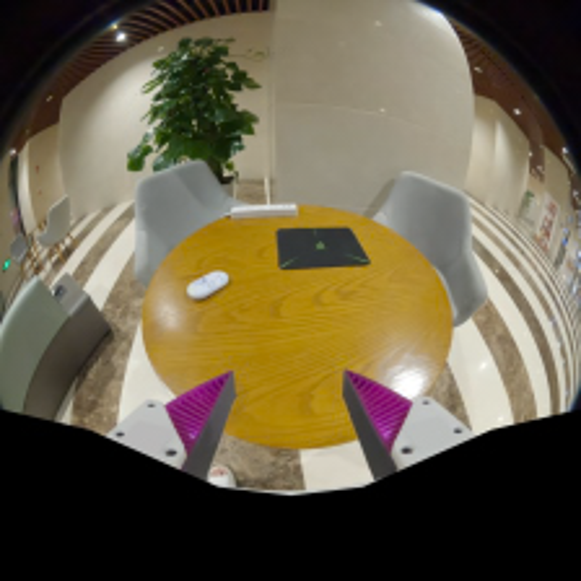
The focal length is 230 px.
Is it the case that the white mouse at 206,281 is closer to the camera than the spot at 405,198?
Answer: yes
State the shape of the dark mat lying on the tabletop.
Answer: The dark mat is rectangular.
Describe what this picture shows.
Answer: A gripper with two magenta-lined fingers faces a round wooden table holding a dark mat, a small white rounded object and a long white item, with grey chairs and a leafy green plant behind it.
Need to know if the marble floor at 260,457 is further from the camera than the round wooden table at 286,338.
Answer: yes
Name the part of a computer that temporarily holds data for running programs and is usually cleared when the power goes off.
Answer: RAM (random-access memory)
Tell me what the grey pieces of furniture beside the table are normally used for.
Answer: They are chairs, which are used for sitting on.
